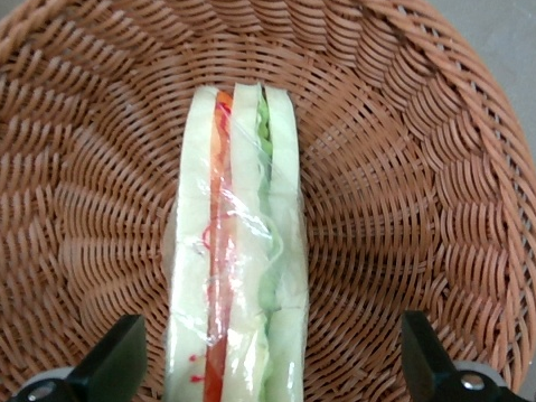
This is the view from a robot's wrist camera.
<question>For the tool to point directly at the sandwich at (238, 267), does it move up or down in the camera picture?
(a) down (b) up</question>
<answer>b</answer>
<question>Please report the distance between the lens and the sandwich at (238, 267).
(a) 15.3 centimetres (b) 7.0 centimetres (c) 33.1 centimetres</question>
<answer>a</answer>
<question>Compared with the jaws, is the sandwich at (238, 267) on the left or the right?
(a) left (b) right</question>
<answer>a</answer>
